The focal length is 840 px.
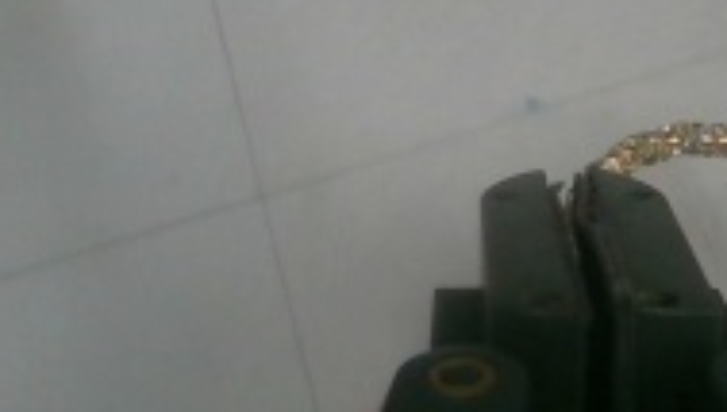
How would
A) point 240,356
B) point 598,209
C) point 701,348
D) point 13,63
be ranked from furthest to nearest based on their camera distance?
point 13,63
point 240,356
point 598,209
point 701,348

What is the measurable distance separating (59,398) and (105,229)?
29 millimetres

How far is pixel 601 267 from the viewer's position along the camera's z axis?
0.081 meters

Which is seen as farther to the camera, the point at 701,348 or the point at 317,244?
the point at 317,244

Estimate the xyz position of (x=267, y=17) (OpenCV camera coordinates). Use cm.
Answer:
(-1.7, -3.5, 16.1)

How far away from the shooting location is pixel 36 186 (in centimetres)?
15.6

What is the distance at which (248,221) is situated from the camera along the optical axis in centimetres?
14.7

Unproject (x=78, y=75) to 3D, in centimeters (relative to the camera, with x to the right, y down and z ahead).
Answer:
(-5.1, -2.4, 16.3)

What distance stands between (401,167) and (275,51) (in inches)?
1.33

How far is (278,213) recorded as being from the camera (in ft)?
0.482

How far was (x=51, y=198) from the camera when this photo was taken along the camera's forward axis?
6.09 inches

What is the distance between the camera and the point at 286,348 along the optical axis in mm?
138

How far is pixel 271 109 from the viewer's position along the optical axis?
15.4 centimetres

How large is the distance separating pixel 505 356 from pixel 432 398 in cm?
1.1

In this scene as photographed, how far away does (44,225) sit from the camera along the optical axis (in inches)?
6.03

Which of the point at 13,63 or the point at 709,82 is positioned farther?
the point at 13,63

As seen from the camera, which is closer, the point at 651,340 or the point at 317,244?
the point at 651,340

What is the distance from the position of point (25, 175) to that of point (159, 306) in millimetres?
36

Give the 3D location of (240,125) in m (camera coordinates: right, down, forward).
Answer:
(-0.021, -0.014, 0.154)

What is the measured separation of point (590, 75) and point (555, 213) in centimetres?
6.2

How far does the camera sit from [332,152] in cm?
14.9

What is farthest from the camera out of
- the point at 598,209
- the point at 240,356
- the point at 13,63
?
the point at 13,63
